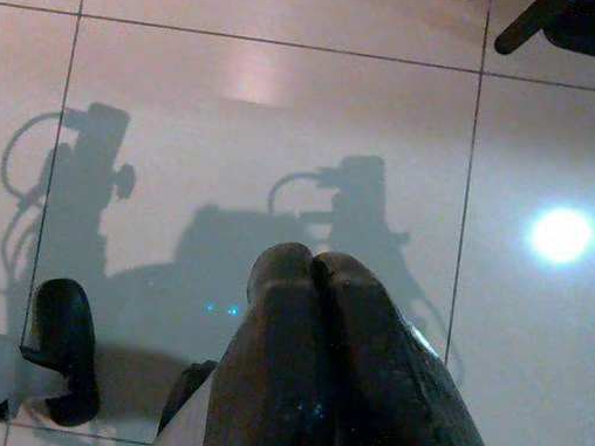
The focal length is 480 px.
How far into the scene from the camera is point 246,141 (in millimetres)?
639

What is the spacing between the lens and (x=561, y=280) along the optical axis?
662 millimetres

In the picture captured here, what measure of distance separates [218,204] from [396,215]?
239 millimetres

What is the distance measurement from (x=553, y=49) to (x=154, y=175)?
22.66 inches

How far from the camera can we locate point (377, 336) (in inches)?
2.55

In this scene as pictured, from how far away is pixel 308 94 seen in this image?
65.0 cm

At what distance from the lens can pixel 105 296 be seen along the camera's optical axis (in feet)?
2.01

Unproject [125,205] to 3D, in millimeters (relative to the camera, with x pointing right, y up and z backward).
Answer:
(-229, 23, -622)

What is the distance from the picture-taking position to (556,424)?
25.25 inches

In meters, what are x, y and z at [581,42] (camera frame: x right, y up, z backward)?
(0.389, 0.247, -0.678)

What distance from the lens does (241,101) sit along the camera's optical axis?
2.109 ft

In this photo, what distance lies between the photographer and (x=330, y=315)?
0.238 ft

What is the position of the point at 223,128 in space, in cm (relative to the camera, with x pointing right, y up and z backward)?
(-10.1, 12.7, -63.8)

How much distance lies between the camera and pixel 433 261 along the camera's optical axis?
2.121 ft

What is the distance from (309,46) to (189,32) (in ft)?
0.54

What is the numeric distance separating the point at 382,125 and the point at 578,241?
0.31 metres

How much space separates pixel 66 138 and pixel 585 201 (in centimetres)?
71.1

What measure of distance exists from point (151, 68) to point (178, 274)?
280 millimetres
